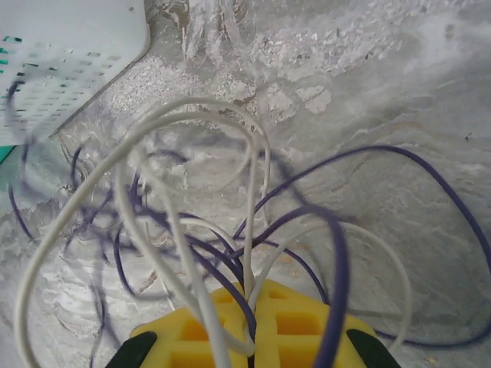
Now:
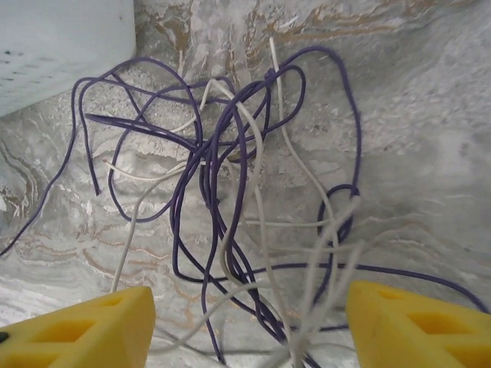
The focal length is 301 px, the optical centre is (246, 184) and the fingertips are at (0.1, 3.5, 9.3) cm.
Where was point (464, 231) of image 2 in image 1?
[461, 118]
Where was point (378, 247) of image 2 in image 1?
[370, 159]
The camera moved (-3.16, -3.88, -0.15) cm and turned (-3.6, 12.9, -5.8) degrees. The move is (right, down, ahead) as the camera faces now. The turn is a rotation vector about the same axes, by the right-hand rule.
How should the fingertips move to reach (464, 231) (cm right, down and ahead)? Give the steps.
Match in image 1: (461, 118)
Lens distortion: small
Corrected for the turn = (461, 118) rotated by (3.6, -12.9, 5.8) degrees = (379, 124)
Disparity in y = 124 - 231 = -107 px
Pixels from centre = 124 - 184 = -60 px
Depth = (focal length · move down - pixels from centre · move ahead) / disparity = (301 · (-3.88) - (-60) · (-0.15)) / (-107) = (-1167.88 - 9) / (-107) = -1176.88 / (-107) = 11.0 cm
Right of the camera = (x - centre x) · depth / focal length = (464 - 246) · 11.0 / 301 = 8.0 cm
Down from the camera = (y - centre y) · depth / focal length = (231 - 184) · 11.0 / 301 = 1.7 cm
Offset = (right, down, depth) - fingertips = (8.0, 1.7, 11.0) - (0.1, 3.5, 9.3) = (7.9, -1.8, 1.7) cm
Would closing now pinch that exact spot? no
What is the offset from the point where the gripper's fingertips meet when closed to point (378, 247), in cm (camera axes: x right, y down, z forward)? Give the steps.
Match in image 1: (370, 159)
Lens distortion: small
Corrected for the turn = (370, 159) rotated by (3.6, -12.9, 5.8) degrees = (300, 151)
Disparity in y = 151 - 247 = -96 px
Pixels from centre = 151 - 184 = -33 px
Depth = (focal length · move down - pixels from centre · move ahead) / disparity = (301 · (-3.88) - (-33) · (-0.15)) / (-96) = (-1167.88 - 4.95) / (-96) = -1172.83 / (-96) = 12.2 cm
Right of the camera = (x - centre x) · depth / focal length = (378 - 246) · 12.2 / 301 = 5.4 cm
Down from the camera = (y - centre y) · depth / focal length = (247 - 184) · 12.2 / 301 = 2.6 cm
Offset = (right, down, depth) - fingertips = (5.4, 2.6, 12.2) - (0.1, 3.5, 9.3) = (5.3, -0.9, 2.9) cm
Would closing now pinch that exact spot? no
